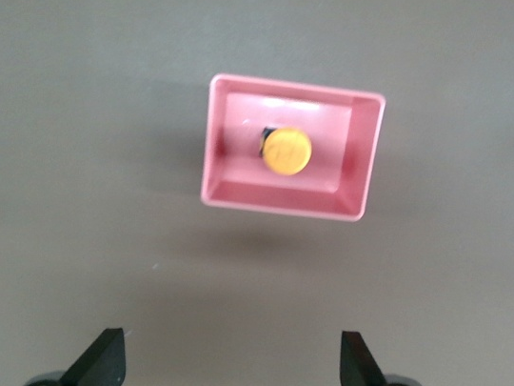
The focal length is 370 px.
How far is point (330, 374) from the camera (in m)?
0.452
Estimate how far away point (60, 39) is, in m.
0.349
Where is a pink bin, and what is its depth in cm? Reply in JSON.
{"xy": [339, 119], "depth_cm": 37.5}
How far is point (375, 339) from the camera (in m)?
0.442
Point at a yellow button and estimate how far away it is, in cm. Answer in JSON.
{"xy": [286, 148], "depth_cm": 30.1}
